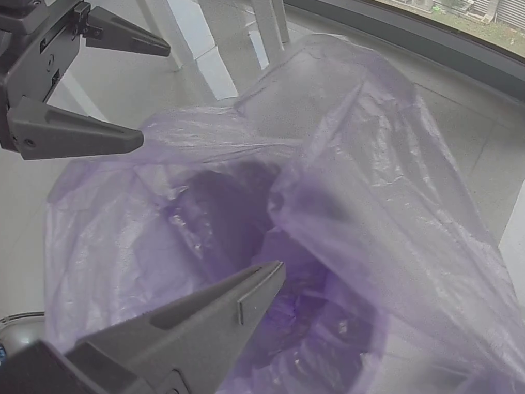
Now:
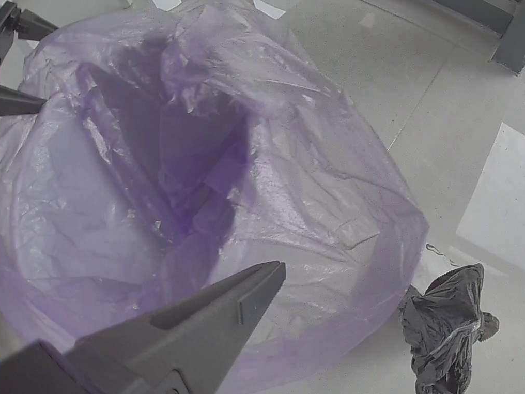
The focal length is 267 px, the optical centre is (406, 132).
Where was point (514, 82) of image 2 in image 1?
out of view
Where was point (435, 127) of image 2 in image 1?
[482, 206]
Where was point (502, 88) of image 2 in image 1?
out of view
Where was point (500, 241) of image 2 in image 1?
out of view
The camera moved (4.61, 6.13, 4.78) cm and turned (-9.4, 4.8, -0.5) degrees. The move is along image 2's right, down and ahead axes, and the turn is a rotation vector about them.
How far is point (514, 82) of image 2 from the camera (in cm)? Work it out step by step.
Match in image 1: out of view, so can't triangulate
Depth by eye ~ 48.8 cm
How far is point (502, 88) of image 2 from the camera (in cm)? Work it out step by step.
Match in image 1: out of view, so can't triangulate
Depth by eye ~ 47.7 cm
